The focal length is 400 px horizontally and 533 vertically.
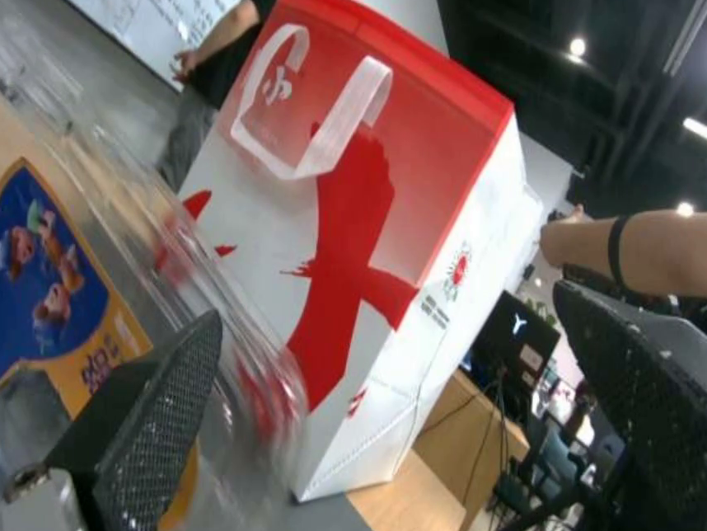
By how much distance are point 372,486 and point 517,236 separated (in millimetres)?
241

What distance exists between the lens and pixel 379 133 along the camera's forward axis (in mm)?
331

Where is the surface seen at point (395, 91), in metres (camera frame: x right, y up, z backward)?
(0.034, 0.107, -0.329)

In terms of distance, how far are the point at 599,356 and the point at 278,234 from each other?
295mm

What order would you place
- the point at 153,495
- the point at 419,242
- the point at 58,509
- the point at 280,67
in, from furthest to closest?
the point at 280,67, the point at 419,242, the point at 153,495, the point at 58,509

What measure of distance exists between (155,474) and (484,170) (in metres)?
0.278

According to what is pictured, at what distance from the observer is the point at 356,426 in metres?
0.335

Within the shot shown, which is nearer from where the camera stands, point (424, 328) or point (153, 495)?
point (153, 495)

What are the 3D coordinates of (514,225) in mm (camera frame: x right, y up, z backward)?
(162, 30, -404)

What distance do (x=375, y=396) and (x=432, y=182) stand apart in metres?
0.139

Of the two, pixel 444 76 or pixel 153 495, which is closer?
pixel 153 495

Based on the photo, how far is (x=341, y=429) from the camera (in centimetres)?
31.8

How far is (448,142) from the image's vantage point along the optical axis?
12.24 inches

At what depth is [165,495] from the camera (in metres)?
0.085

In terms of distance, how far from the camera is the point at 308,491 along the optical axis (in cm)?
30.6

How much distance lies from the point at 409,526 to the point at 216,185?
1.020ft

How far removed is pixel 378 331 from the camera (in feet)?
1.027

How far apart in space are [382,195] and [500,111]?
0.328 feet

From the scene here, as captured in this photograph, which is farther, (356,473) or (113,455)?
(356,473)

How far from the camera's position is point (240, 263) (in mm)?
380

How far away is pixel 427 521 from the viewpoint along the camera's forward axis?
1.302 ft

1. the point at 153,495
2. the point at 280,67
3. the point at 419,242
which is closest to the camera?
the point at 153,495

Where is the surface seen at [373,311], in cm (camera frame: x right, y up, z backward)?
(1.6, -2.7, -31.6)
